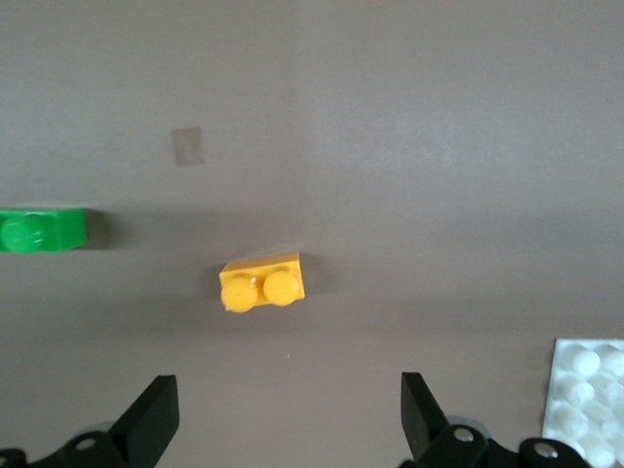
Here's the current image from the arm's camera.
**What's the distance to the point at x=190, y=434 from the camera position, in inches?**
13.6 in.

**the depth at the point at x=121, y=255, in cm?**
31.7 cm.

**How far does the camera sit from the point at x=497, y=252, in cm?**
34.5 cm.

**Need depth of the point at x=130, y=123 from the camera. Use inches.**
11.9 in.

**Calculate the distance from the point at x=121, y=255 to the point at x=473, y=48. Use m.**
0.344 m.

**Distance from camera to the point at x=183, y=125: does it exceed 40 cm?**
No.

